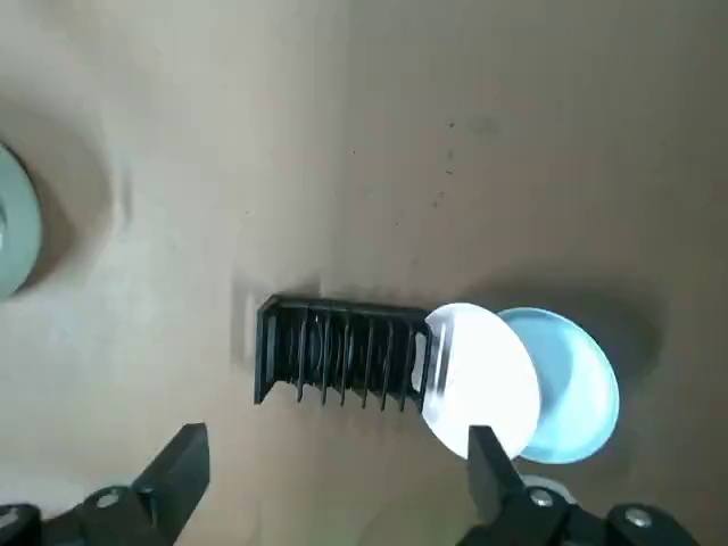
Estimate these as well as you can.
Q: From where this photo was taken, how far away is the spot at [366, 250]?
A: 22.4 in
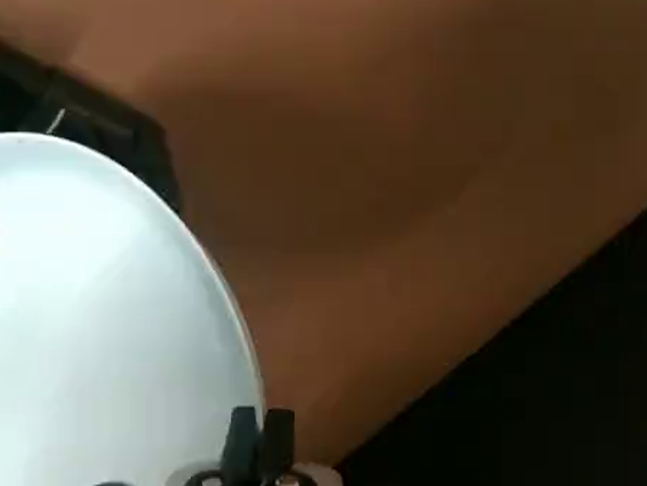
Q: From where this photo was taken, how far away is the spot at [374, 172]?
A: 15.6 in
